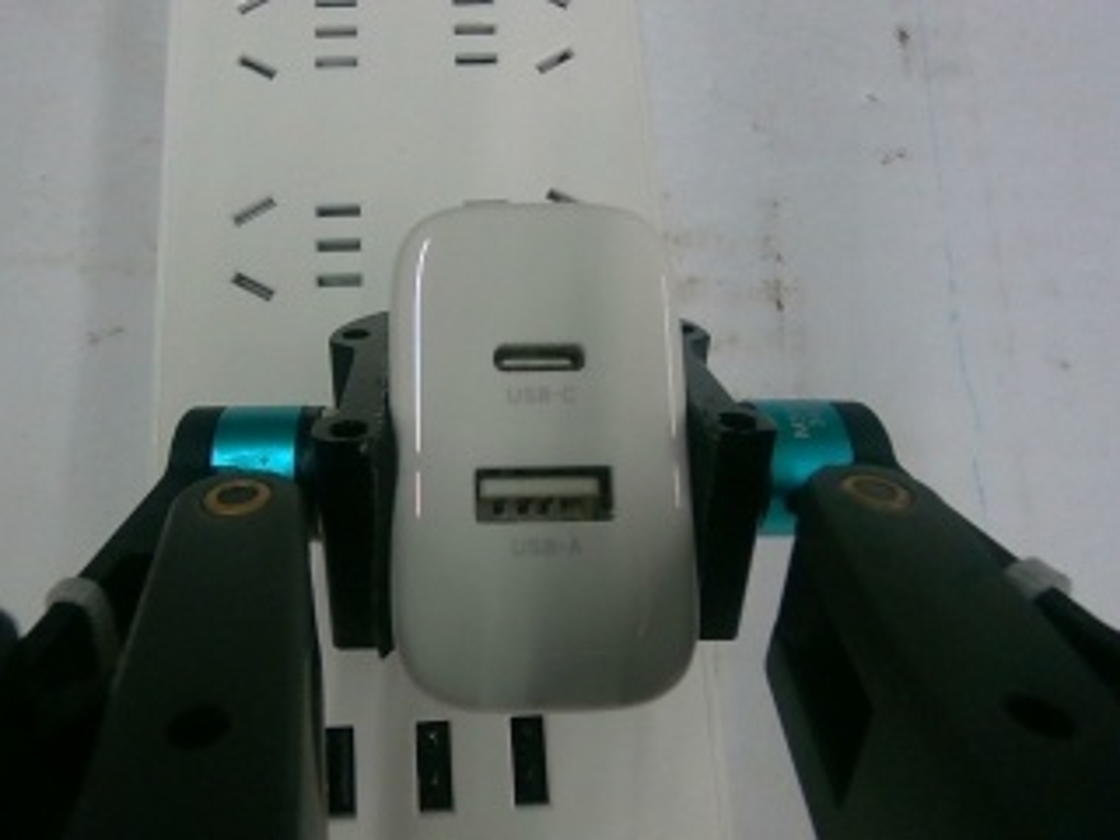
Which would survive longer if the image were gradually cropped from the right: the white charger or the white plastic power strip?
the white plastic power strip

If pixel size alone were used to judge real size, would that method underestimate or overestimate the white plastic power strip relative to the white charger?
underestimate

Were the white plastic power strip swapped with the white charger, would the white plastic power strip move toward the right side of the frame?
yes

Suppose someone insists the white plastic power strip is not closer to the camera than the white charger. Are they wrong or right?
right

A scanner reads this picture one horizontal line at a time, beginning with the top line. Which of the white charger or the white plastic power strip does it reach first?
the white plastic power strip

